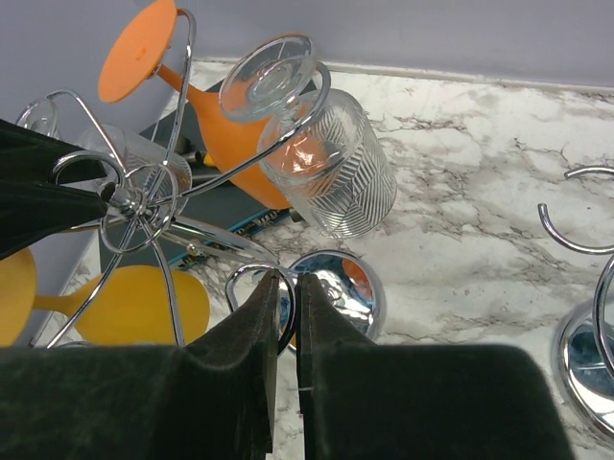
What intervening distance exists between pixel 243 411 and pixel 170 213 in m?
0.158

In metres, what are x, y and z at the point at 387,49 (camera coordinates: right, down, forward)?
(0.117, -0.278, 0.565)

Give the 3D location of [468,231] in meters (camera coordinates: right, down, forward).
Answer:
(0.192, -0.002, 0.454)

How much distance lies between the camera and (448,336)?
0.421 meters

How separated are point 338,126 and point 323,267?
33.2cm

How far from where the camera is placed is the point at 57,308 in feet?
0.816

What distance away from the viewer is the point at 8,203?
0.158m

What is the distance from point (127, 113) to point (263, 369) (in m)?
0.803

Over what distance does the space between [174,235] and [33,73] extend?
23.57 inches

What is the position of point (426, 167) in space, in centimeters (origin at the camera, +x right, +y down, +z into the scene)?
(15.6, -8.8, 50.4)

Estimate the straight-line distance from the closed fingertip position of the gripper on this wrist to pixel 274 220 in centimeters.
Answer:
40.9

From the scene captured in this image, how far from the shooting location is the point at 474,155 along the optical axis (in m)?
0.485

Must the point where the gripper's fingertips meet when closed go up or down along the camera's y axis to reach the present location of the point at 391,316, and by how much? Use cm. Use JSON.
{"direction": "down", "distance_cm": 8.2}

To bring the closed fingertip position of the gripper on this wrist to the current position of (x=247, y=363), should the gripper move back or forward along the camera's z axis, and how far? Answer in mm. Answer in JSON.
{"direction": "back", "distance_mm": 75}

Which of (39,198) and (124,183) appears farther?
(124,183)

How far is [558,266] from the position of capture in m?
0.404

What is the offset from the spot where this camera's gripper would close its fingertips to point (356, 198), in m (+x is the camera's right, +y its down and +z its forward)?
(0.034, -0.040, 0.079)

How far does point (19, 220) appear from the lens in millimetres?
168

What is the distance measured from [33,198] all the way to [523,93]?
54.4 centimetres

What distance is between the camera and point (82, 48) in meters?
0.659

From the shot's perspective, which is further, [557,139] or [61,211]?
[557,139]

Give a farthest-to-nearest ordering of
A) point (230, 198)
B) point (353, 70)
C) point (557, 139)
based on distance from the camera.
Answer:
point (353, 70) → point (230, 198) → point (557, 139)

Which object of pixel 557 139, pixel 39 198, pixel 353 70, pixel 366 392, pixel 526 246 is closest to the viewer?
pixel 366 392

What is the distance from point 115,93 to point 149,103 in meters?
0.631

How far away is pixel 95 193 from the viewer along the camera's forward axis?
18.2cm

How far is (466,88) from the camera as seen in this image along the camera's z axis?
523 millimetres

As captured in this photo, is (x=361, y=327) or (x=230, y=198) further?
(x=230, y=198)
